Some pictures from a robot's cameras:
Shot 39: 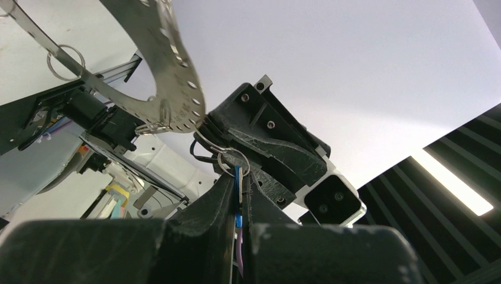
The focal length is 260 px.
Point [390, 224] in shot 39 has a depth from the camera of 2.206 m.
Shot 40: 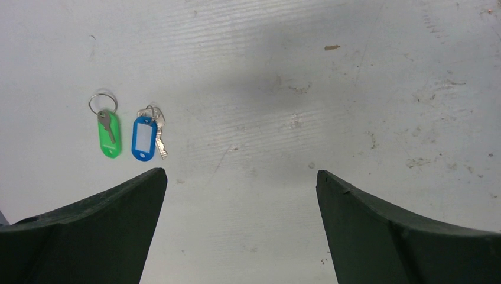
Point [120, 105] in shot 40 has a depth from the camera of 0.240 m.
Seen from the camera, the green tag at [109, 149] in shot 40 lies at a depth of 0.255 m.
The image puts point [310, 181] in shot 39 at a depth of 0.218 m.
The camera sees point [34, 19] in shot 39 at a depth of 0.268 m.
